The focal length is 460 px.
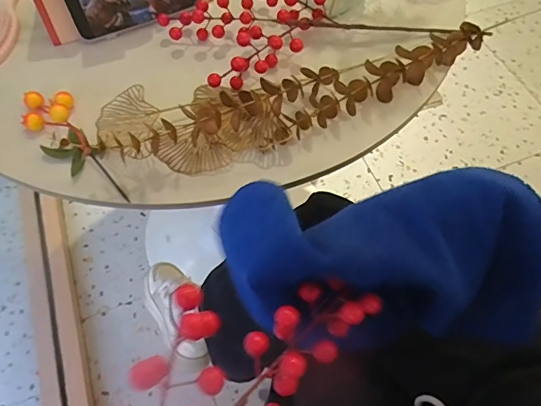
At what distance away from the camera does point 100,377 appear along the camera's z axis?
39.33 inches

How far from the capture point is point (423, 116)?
1.376 metres

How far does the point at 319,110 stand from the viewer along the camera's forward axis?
456mm

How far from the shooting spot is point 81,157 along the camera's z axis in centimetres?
44.2

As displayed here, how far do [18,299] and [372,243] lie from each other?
1122 millimetres

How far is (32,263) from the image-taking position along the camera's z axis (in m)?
1.087

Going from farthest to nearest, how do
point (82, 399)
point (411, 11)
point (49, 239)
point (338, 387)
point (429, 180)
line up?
point (49, 239) → point (82, 399) → point (411, 11) → point (338, 387) → point (429, 180)

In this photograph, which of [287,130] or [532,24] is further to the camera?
[532,24]

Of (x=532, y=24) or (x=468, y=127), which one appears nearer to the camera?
(x=468, y=127)

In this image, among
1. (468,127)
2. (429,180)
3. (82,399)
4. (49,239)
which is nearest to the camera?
(429,180)

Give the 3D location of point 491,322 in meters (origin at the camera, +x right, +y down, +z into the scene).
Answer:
(0.172, 0.093, 0.358)

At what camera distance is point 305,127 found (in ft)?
1.491

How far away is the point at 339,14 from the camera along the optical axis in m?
0.550

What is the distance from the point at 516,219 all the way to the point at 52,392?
3.225 feet

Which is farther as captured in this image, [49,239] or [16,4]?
[49,239]

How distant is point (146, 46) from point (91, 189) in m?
0.200

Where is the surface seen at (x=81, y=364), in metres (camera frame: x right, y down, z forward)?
(-0.408, 0.349, 0.992)

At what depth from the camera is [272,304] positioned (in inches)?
11.66

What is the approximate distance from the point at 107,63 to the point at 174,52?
0.249 feet

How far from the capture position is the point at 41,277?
1.077 meters

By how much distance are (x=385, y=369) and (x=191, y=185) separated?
0.914 feet

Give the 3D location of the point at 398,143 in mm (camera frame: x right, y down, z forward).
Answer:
(368, -171, 1317)

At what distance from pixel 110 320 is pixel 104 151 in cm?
75.1
